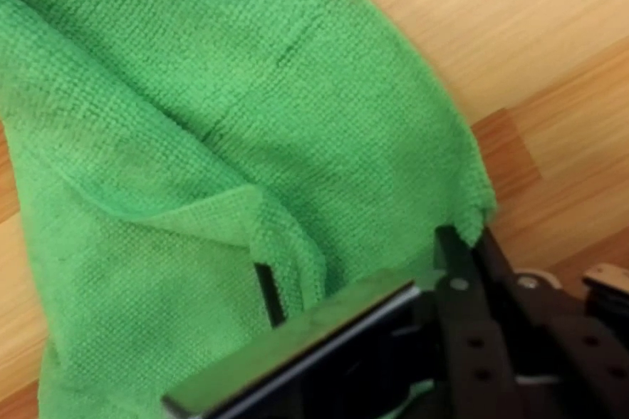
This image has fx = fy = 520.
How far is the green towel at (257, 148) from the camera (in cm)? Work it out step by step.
Actual size: about 15.9 cm
Endpoints: (21, 209), (449, 99)
Size in the image = sqrt((449 - 21)^2 + (209 - 99)^2) = 442 px
Distance = focal length * actual size / size in the image = 520 * 15.9 / 442 = 18.7 cm
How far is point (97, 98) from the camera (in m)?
0.17
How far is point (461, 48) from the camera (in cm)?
17.6
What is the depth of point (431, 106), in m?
0.17
